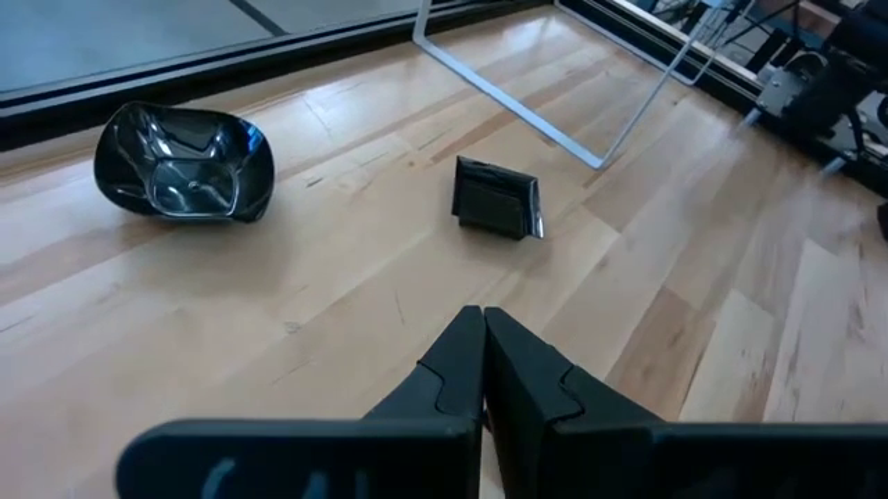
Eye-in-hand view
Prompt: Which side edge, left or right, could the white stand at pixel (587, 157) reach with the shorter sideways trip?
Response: right

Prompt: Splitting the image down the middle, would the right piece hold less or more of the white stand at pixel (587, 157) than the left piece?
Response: more

